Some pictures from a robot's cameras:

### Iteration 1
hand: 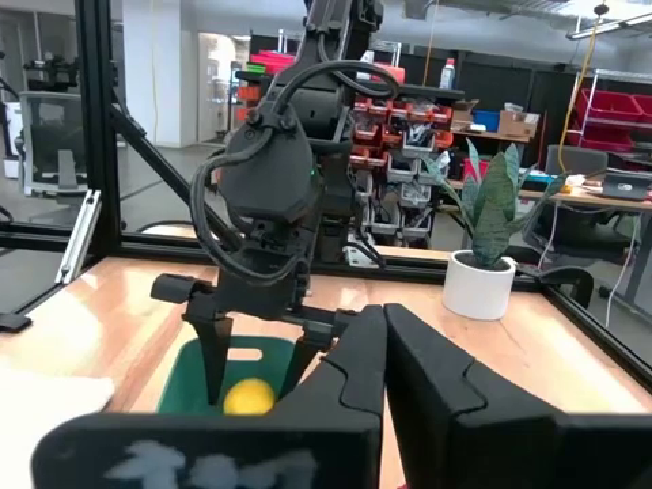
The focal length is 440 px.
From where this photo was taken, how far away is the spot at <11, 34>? It's 161 inches away.
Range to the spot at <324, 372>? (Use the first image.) The depth is 3 inches.
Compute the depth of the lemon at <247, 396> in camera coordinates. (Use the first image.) Approximately 14 inches.

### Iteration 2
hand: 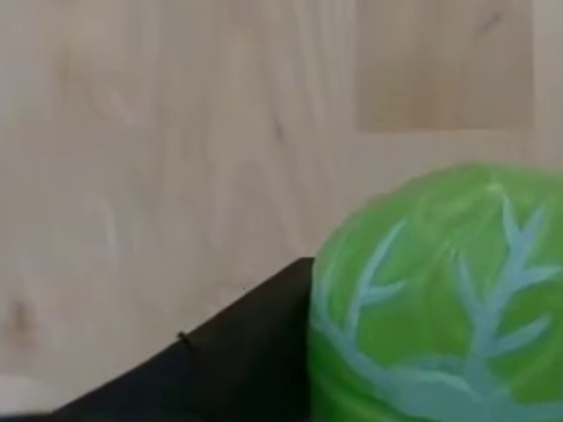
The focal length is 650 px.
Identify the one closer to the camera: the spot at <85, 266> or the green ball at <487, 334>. The green ball at <487, 334> is nearer.
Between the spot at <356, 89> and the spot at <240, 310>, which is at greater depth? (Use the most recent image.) The spot at <356, 89> sits farther back.

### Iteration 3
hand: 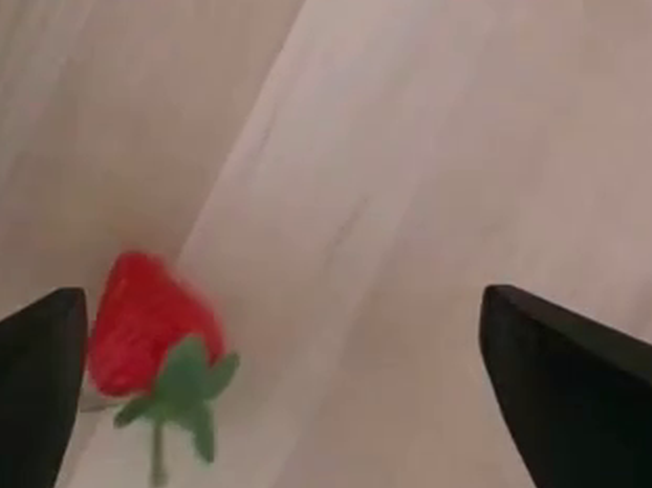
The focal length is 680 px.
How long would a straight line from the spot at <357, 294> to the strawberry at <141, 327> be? Close to 2 inches.
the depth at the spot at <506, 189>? Somewhere near 7 inches.
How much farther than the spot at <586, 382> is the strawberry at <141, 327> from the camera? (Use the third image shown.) The strawberry at <141, 327> sits 2 inches further back.
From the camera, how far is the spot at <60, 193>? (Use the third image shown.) Estimated at 6 inches.
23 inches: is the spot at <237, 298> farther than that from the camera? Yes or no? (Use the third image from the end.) no
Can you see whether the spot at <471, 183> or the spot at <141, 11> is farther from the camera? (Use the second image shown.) The more distant is the spot at <141, 11>.
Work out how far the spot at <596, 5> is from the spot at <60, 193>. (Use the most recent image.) It's about 6 inches.
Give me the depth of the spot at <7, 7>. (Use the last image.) The spot at <7, 7> sits about 6 inches away.
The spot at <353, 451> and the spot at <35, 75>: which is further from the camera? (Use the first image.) Looks like the spot at <35, 75>.
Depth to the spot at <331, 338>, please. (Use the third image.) 7 inches from the camera.
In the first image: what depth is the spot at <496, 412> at It's 2 inches away.
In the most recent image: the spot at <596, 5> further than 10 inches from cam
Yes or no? no
